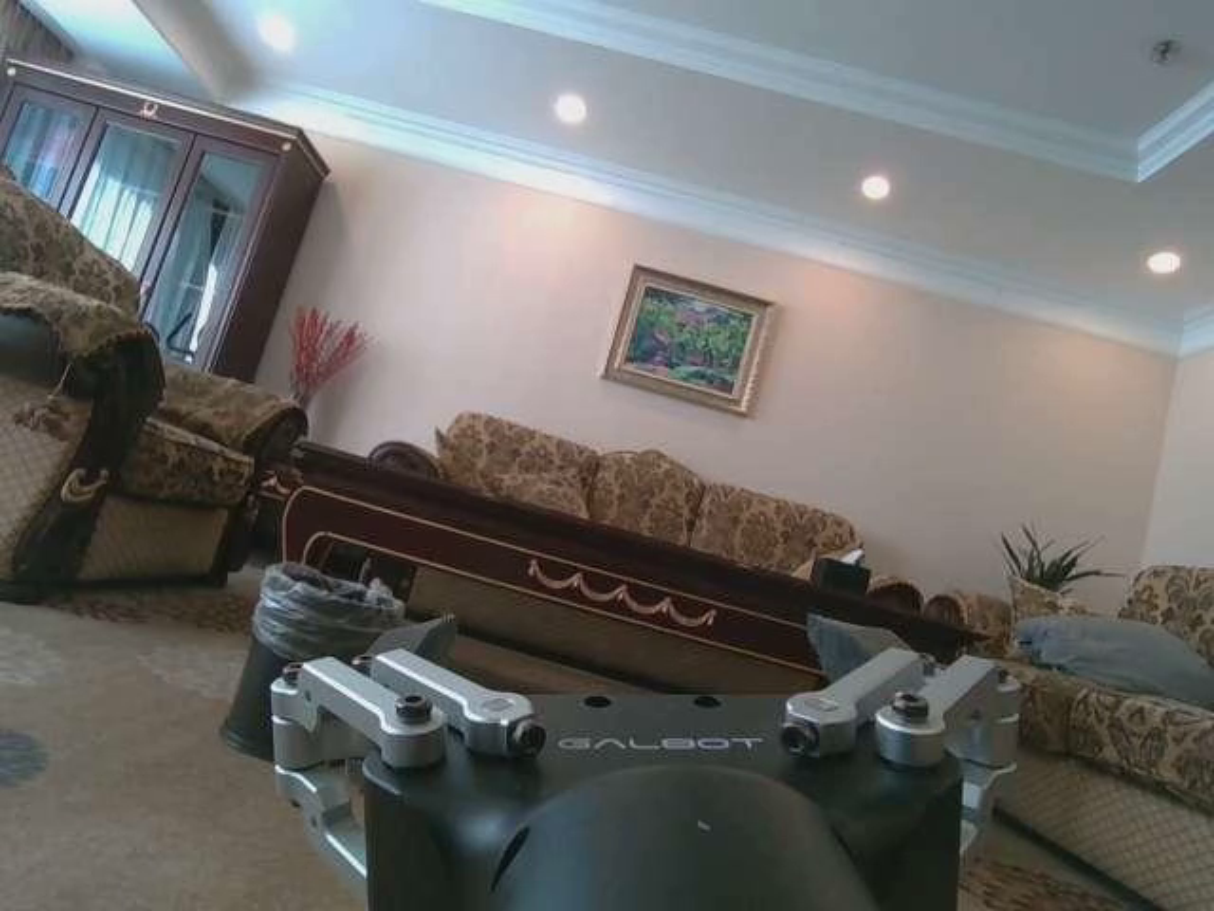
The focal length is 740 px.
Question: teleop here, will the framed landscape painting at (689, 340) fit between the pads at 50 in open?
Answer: Yes.

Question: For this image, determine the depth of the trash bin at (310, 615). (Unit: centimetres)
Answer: 114.2

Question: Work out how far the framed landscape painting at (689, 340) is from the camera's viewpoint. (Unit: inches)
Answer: 155.3

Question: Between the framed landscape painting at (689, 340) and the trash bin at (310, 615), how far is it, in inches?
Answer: 121.2

